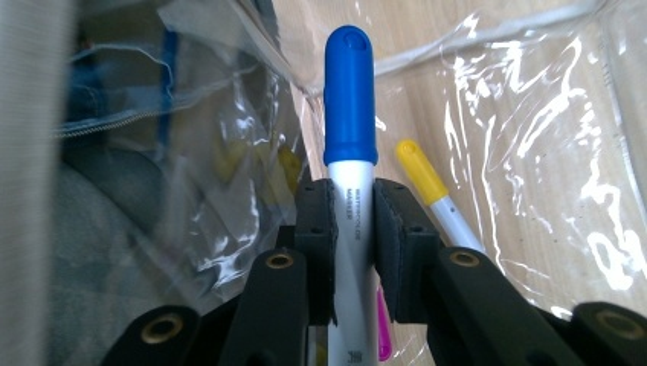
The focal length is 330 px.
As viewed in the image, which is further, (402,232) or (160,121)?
(160,121)

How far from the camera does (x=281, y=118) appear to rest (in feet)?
0.864

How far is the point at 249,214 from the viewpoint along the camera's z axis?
275 mm

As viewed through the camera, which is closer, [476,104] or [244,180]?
[476,104]

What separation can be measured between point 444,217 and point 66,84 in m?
0.318

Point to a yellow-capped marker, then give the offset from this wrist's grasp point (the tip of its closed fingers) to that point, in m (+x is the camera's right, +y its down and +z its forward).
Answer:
[431,186], offset (0.062, -0.006, 0.104)

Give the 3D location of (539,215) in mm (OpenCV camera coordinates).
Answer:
(141, 21, 214)

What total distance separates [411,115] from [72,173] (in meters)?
0.249

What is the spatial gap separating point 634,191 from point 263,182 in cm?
25.1

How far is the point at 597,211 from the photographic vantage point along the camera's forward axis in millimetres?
207

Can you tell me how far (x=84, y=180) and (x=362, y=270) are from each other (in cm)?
23.6

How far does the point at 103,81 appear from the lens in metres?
0.302

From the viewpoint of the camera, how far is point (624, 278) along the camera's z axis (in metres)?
0.203

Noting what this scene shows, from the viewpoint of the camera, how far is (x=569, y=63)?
0.693 feet

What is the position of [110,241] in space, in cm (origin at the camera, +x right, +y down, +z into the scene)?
(-14.6, 4.0, 22.7)

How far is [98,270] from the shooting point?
0.219 meters

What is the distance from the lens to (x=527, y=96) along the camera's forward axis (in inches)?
8.52

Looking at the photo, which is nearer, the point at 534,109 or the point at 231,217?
the point at 534,109
